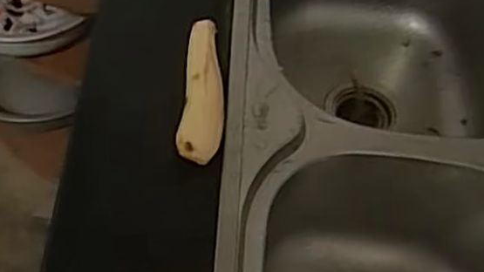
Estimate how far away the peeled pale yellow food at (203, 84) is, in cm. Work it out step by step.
Edge pixels: (214, 22), (194, 164)
True span ~ 13.4 cm
Span in the image = sqrt((214 - 194)**2 + (164 - 22)**2) = 143 px
Focal length ~ 660 px
Distance from the camera = focal length * true span / span in the image = 660 * 13.4 / 143 = 61.8 cm
